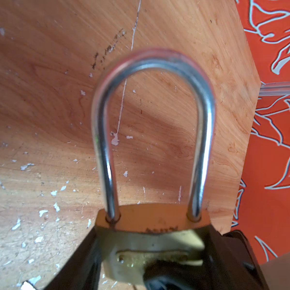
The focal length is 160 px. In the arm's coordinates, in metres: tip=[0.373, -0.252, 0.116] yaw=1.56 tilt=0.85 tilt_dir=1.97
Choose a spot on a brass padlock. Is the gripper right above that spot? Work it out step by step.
Brass padlock: pixel (154, 220)
Going straight down, the gripper lands at: (149, 233)
Offset right in the image ≈ -0.007 m (as if seen from straight overhead; perspective puts the point's pixel right of the landing spot)
Offset up in the image ≈ 0.016 m
Image right, in the arm's axes = (cos(yaw), sin(yaw)) = (cos(1.56), sin(1.56)) = (0.011, 1.000)
Image up, in the arm's axes = (-sin(yaw), cos(yaw)) = (-1.000, 0.011)
Move = offset right × image right + offset up × image up = -0.007 × (0.011, 1.000) + 0.016 × (-1.000, 0.011) = (-0.016, -0.007) m
Goal = tip + move = (0.373, -0.252) + (-0.016, -0.007) = (0.357, -0.259) m
Length of the move = √((-0.016)² + (-0.007)²) = 0.017 m
Lined up (within 0.02 m)? 0.017 < 0.02, so yes
